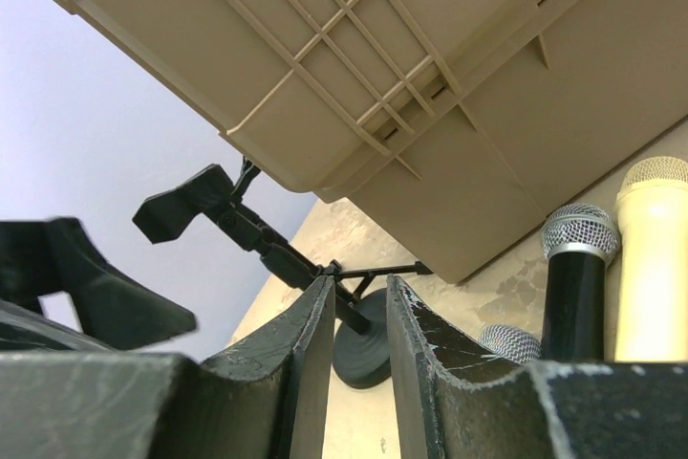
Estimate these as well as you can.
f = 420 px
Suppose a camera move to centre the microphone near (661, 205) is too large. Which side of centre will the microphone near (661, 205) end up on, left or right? left
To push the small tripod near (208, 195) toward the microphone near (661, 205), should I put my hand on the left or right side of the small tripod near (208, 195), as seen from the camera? left
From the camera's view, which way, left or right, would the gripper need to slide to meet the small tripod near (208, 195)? left
